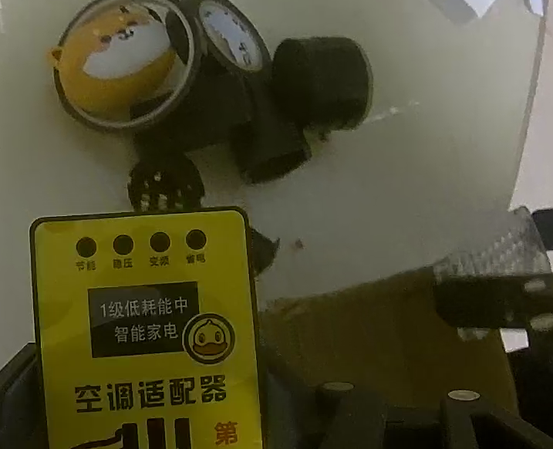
pixel [3, 163] z-depth:
28.7cm
which nearer pixel [284, 93] or pixel [200, 379]:
Pixel [200, 379]
est. distance pixel [443, 370] to pixel [3, 163]:
26.9cm
camera range to pixel [443, 370]:
30.2cm
pixel [422, 374] to pixel [200, 379] dist:
21.7cm
lens-to-pixel [214, 187] distance:
33.0cm
